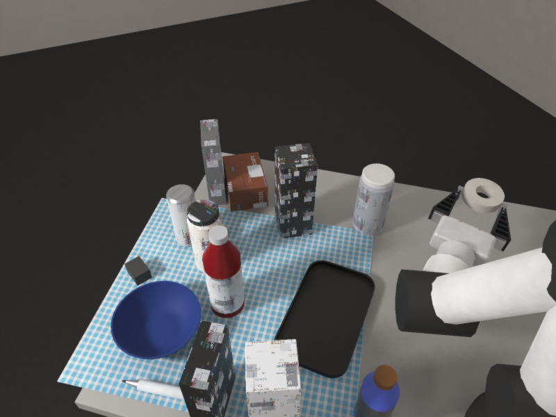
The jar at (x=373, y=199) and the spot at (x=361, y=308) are 21.1 centimeters apart.
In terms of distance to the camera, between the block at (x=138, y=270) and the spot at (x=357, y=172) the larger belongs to the spot at (x=357, y=172).
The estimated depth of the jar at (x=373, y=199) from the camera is 89.6 centimeters.
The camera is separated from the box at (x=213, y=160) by 95.0 centimeters.
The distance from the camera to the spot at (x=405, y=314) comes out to 68.1 centimeters.
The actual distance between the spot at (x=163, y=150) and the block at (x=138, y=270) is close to 163.0 centimeters.
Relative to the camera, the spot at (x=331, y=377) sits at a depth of 75.7 centimeters.
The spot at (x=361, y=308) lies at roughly 84.8 centimeters from the camera.
